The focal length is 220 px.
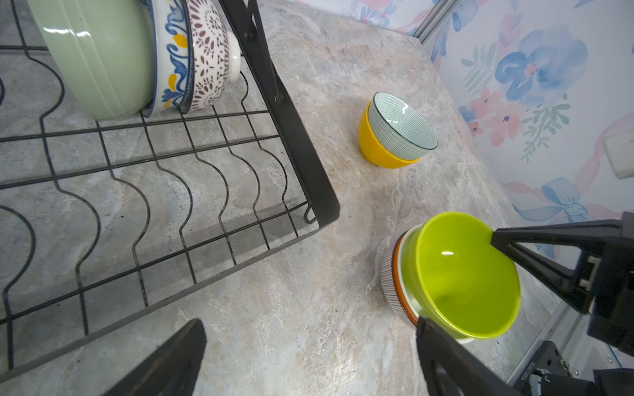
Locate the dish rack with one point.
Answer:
[301, 150]

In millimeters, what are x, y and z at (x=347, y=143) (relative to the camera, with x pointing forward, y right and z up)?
(352, 56, 86)

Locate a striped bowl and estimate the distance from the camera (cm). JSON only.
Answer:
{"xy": [390, 277], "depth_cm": 23.5}

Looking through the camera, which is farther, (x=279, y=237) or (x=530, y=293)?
(x=530, y=293)

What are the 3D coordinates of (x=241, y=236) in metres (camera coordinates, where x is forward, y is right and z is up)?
(0.235, -0.075, -0.034)

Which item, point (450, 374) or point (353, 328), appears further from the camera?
point (353, 328)

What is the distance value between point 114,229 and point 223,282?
0.335 feet

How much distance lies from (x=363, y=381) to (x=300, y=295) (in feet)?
0.362

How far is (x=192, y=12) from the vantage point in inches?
6.82

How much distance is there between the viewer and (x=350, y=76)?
42.2 cm

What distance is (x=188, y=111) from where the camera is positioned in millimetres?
215

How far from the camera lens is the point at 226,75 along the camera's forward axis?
0.212 m

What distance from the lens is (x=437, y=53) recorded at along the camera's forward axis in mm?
628

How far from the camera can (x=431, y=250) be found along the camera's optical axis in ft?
0.879

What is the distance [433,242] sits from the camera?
26.2cm

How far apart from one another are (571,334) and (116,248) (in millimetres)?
717

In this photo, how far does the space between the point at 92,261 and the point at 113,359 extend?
7.3cm

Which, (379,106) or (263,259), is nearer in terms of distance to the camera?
(263,259)

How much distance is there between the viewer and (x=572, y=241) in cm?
18.8
